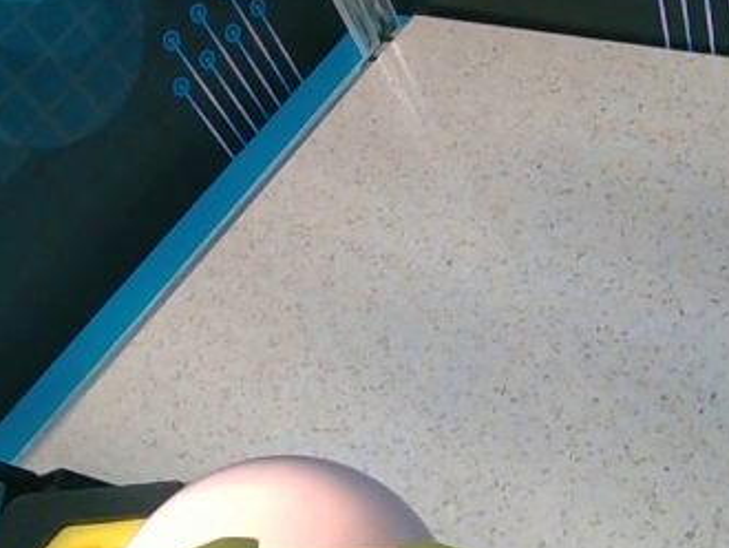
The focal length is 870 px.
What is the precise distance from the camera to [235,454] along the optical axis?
616 millimetres

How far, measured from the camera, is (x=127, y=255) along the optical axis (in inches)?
31.42

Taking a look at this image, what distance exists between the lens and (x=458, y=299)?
0.62m

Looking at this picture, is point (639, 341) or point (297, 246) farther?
point (297, 246)

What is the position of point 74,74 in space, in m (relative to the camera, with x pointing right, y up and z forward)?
(-0.243, 0.167, 0.707)

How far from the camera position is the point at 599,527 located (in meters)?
0.49

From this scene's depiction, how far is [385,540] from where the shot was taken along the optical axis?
0.11m

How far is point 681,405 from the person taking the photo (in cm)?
51.3

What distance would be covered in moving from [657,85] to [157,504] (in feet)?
2.03

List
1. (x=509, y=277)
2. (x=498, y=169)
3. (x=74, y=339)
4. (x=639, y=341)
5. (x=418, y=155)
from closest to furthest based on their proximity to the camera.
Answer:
(x=639, y=341)
(x=509, y=277)
(x=498, y=169)
(x=418, y=155)
(x=74, y=339)

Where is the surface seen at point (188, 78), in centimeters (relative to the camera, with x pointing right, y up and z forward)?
(-16.3, 18.0, 78.8)

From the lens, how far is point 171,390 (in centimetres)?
68.0

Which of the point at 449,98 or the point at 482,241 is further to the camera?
the point at 449,98

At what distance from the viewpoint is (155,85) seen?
76.5cm

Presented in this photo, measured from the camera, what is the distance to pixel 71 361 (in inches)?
30.06

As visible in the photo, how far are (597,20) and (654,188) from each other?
0.614 feet

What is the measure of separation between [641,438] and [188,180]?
0.49 m

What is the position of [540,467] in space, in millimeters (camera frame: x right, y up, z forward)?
(104, -115, 522)

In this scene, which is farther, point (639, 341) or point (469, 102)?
point (469, 102)

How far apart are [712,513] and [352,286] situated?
0.31 metres

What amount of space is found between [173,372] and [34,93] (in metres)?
0.25

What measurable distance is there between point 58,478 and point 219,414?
466 millimetres

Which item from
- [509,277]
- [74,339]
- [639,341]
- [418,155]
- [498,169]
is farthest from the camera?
[74,339]
